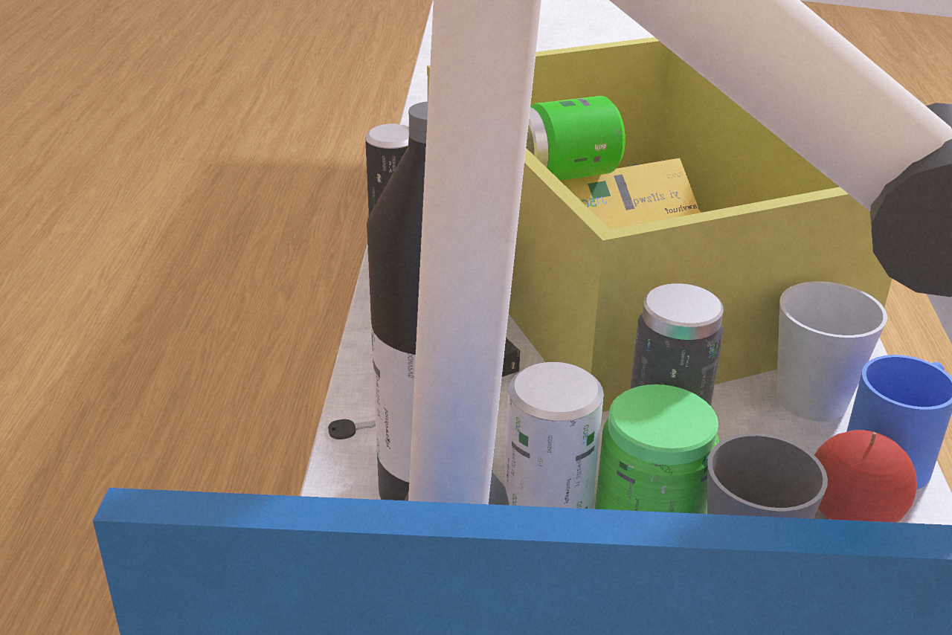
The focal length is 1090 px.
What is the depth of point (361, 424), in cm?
90.6
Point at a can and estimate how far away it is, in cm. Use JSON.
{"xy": [552, 436], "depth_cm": 73.9}
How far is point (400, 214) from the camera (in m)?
0.688
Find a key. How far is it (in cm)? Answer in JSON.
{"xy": [347, 428], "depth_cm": 90.1}
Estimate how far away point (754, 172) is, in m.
1.124
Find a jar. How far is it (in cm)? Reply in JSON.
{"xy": [656, 451], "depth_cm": 73.9}
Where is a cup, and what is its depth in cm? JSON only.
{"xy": [820, 357], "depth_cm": 88.0}
